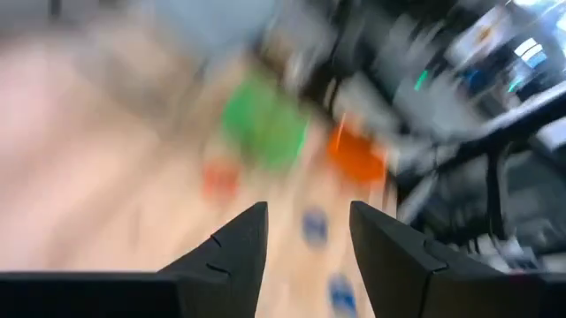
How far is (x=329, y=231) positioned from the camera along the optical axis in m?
0.519

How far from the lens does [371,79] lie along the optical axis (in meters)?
0.970

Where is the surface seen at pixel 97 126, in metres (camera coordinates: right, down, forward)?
(-0.234, -0.044, 0.353)

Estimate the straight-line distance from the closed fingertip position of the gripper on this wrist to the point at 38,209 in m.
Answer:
0.303

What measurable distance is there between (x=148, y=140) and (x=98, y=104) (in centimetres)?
7.5

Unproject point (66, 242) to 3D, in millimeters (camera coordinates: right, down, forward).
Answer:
(-214, 79, 277)

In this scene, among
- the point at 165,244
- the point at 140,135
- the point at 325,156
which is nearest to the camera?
the point at 165,244

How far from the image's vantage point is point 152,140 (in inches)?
15.37

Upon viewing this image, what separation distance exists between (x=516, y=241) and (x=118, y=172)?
0.932 meters

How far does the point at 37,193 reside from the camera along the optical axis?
0.282 metres

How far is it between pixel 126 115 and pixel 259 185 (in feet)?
0.718

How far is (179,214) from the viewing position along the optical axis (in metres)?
0.363

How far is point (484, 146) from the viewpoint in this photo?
24.37 inches

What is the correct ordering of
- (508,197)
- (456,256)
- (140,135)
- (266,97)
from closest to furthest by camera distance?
1. (456,256)
2. (140,135)
3. (266,97)
4. (508,197)

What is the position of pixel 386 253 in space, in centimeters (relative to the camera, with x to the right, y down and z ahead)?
(2.8, 2.5, 7.9)

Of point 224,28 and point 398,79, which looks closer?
point 224,28

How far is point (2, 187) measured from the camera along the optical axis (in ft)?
0.880

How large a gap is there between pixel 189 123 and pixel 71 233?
0.220m

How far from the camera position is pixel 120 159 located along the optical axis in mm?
351

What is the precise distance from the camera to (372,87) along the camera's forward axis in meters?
0.969

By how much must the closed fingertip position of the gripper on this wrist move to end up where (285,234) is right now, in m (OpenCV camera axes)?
(-0.011, 0.096, 0.343)

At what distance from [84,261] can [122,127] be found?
172 mm

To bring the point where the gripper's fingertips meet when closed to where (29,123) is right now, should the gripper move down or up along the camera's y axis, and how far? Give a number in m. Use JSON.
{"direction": "up", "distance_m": 0.061}

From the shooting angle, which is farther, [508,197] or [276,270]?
[508,197]

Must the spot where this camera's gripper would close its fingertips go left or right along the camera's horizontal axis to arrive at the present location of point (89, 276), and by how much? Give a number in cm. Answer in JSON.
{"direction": "left", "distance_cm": 3.4}

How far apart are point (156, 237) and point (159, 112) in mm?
187

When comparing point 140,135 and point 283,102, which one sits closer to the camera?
point 140,135
